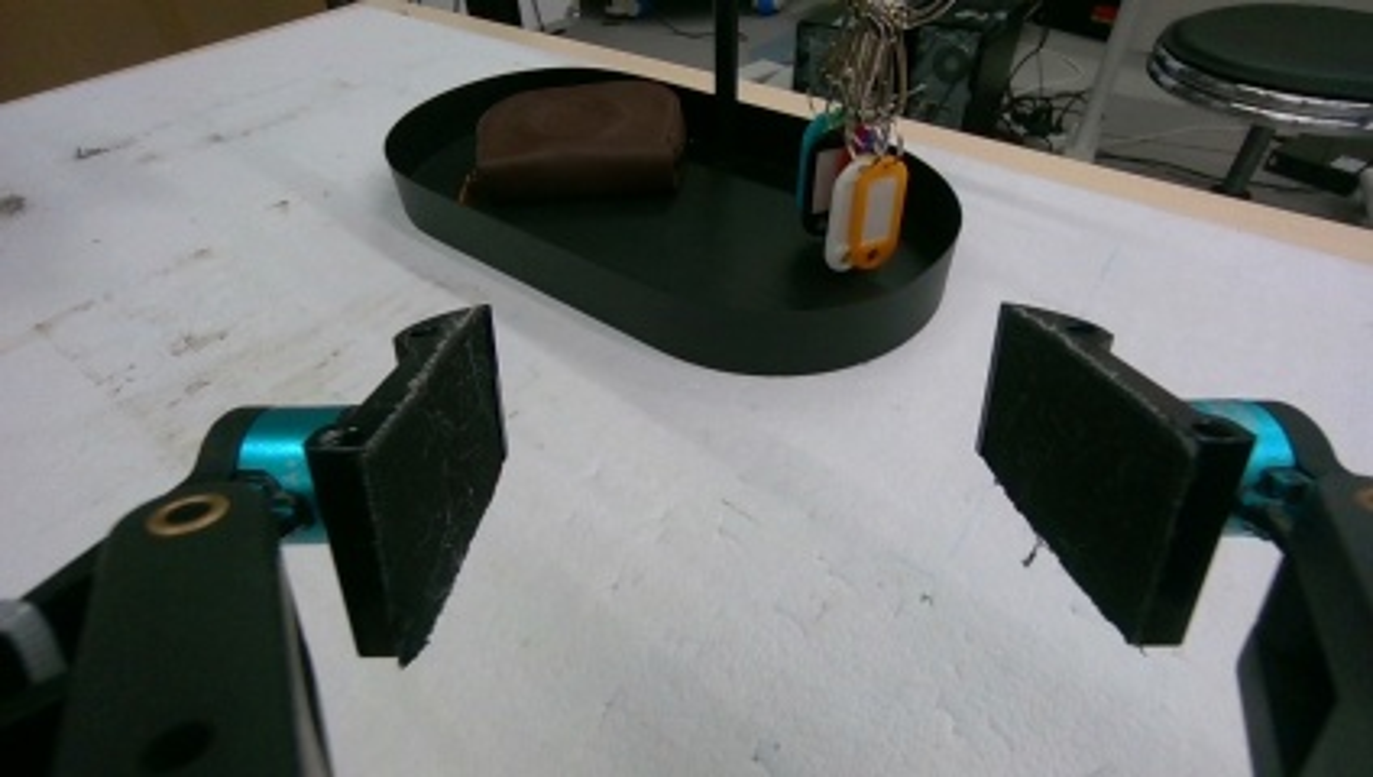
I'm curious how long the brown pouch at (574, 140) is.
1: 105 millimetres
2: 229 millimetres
1
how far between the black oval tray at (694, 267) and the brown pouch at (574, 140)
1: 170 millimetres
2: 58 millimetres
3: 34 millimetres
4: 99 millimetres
4
